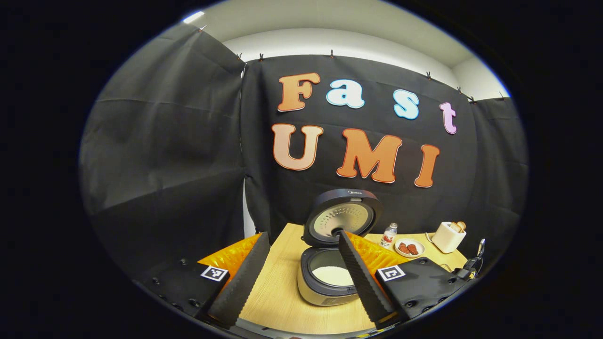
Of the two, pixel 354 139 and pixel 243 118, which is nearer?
pixel 354 139

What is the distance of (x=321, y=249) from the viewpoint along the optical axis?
0.444 metres

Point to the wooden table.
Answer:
[282,301]

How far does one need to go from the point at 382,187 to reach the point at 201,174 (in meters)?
1.022

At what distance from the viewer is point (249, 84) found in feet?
2.967

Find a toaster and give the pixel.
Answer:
(448, 236)

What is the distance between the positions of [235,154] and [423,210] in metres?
1.382

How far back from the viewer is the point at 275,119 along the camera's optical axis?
0.921m

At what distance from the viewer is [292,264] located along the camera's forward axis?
1.753 ft

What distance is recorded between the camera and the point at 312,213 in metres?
0.384

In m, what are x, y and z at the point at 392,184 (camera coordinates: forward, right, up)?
(0.798, 0.564, -0.083)

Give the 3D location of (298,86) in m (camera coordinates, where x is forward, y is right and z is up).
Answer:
(0.838, -0.010, 0.634)

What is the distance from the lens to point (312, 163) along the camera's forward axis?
0.905m

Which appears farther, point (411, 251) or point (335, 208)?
point (411, 251)

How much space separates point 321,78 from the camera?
79.7 cm

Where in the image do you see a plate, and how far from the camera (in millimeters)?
(409,248), 569 millimeters

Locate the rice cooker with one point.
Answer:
(328, 282)

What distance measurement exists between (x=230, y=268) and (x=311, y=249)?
443 millimetres

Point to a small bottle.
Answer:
[389,235]

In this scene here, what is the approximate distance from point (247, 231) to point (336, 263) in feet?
2.937

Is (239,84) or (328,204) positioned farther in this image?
(239,84)

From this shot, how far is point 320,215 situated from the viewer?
402 millimetres
